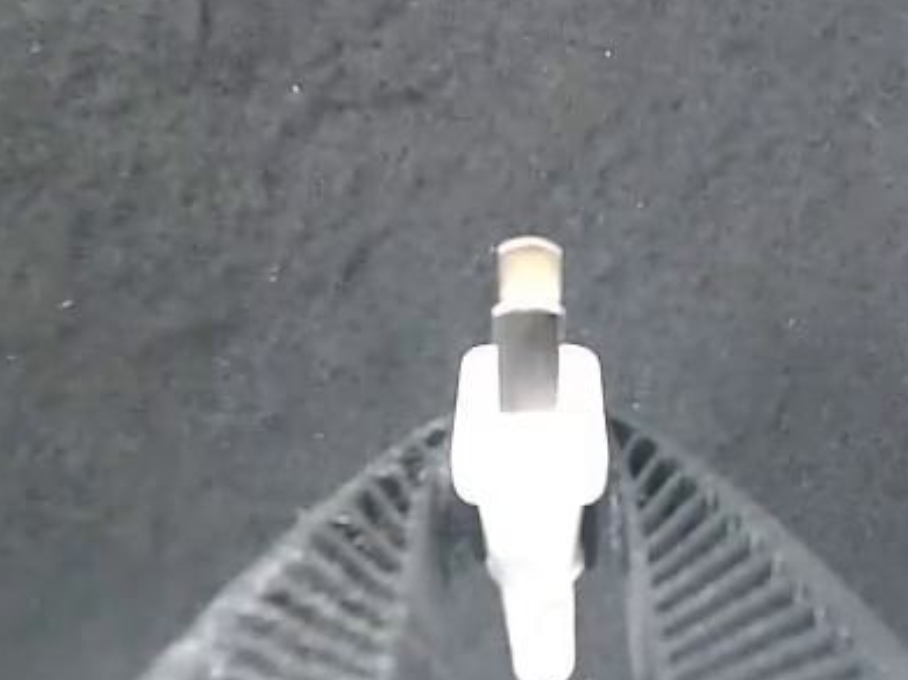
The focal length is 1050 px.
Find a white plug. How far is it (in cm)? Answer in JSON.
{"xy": [531, 459], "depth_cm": 11.3}
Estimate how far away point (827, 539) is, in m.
0.181
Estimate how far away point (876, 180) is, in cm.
19.5
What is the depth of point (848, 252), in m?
0.192
